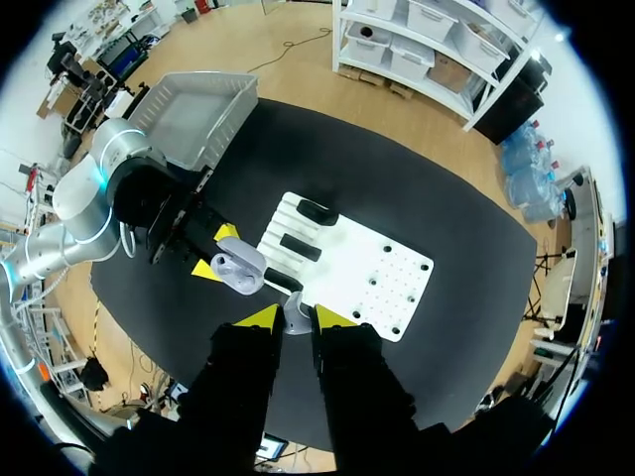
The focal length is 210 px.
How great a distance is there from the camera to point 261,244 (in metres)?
0.349

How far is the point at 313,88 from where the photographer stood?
50.84 inches

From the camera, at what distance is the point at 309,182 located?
0.369 meters

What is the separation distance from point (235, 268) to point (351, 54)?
1646mm

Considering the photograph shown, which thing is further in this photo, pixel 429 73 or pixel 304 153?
pixel 429 73

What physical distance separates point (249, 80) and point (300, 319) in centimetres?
45.4

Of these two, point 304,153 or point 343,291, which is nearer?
point 343,291

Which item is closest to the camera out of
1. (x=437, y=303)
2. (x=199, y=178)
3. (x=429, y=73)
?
(x=199, y=178)

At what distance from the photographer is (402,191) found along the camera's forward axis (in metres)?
0.355

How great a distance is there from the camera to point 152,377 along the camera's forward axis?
1007 mm

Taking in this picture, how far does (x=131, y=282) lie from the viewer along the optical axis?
1.185 ft

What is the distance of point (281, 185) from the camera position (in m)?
0.372

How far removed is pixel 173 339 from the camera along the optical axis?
0.337 metres

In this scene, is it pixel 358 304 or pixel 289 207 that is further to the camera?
pixel 289 207

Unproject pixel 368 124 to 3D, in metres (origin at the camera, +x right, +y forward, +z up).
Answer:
(0.423, 1.212, 0.705)

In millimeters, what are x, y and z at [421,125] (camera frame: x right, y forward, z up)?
(827, 1183, 751)

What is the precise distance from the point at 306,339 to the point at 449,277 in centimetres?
29.1

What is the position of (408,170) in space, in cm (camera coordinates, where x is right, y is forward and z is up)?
(20.2, 36.1, 11.9)

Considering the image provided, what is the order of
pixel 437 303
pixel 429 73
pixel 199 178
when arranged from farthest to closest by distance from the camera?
pixel 429 73 → pixel 437 303 → pixel 199 178

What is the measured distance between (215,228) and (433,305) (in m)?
0.375

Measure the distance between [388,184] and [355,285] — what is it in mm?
190

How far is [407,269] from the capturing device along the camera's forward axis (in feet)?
1.068

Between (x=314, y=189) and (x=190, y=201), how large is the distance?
220 mm
